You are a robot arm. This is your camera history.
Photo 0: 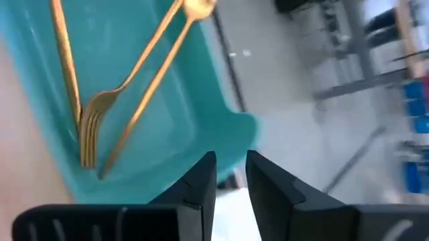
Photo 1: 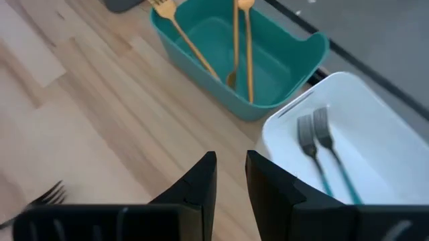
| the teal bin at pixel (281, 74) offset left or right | right: 94 mm |
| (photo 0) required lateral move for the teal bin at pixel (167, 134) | left |
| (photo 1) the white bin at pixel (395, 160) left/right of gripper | right |
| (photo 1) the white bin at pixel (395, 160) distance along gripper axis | 120 mm |
